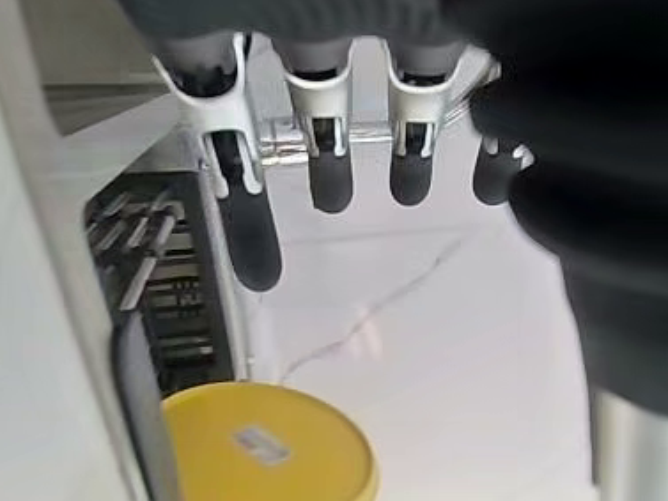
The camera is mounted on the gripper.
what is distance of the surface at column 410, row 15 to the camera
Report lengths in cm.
Around 7.1 cm.

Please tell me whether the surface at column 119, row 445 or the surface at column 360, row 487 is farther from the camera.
The farther one is the surface at column 360, row 487.

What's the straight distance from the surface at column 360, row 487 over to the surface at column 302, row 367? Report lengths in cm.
I'd say 38.0 cm.

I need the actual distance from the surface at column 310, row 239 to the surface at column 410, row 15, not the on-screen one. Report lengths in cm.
64.7 cm or so.

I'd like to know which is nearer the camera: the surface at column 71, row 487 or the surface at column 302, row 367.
The surface at column 71, row 487 is closer.

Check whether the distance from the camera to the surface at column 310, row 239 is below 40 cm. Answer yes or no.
No.

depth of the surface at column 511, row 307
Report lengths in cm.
It's about 77.6 cm away.

